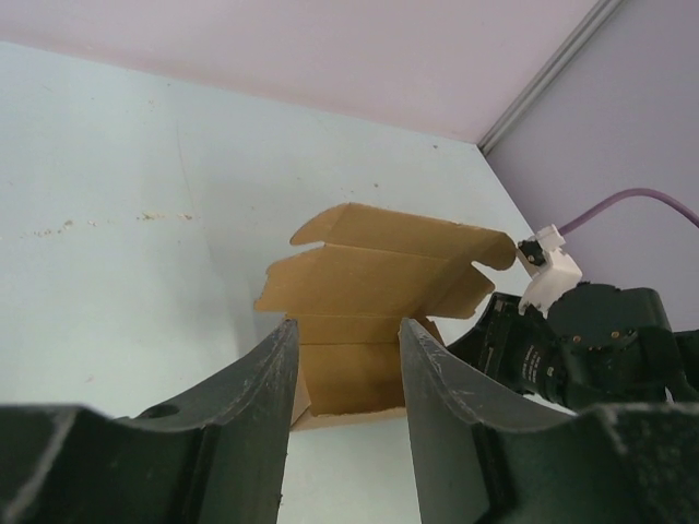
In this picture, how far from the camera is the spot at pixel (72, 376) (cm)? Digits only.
35.2

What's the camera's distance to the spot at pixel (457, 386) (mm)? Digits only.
89

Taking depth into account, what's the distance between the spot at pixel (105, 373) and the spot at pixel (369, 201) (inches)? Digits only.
17.2

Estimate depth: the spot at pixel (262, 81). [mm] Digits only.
699

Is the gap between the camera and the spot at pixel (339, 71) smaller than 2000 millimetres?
yes

